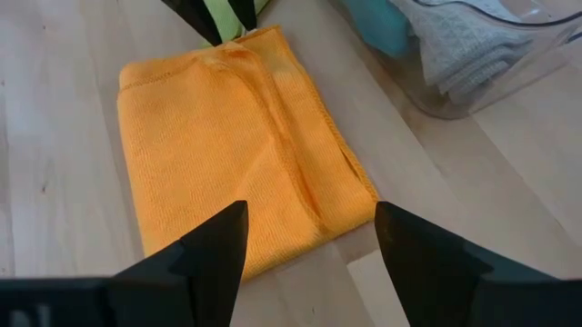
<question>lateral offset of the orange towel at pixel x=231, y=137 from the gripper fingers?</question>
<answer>0.058 meters left, roughly.</answer>
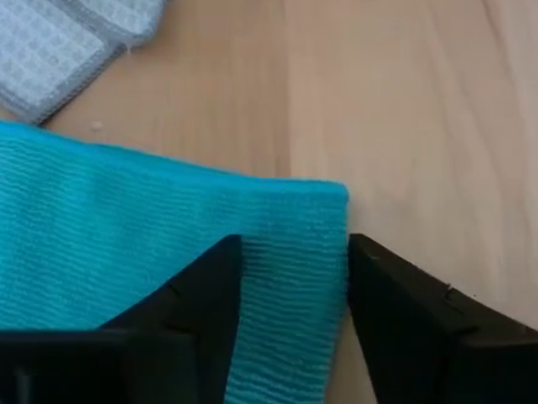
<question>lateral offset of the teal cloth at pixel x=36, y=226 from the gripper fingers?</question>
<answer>0.081 meters left, roughly.</answer>
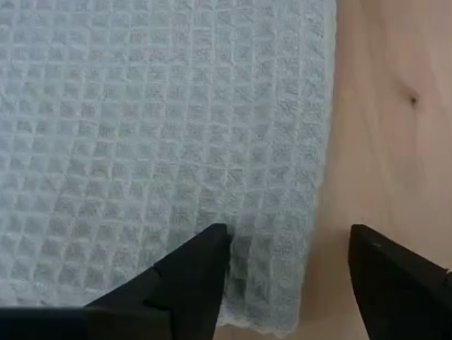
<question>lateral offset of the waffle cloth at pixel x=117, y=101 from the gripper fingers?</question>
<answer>0.059 meters left, roughly.</answer>
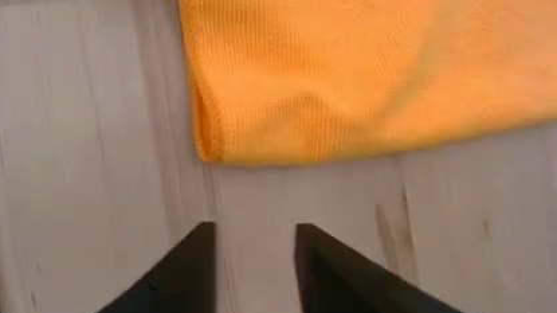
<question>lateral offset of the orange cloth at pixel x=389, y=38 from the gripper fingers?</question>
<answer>0.067 meters right, roughly.</answer>
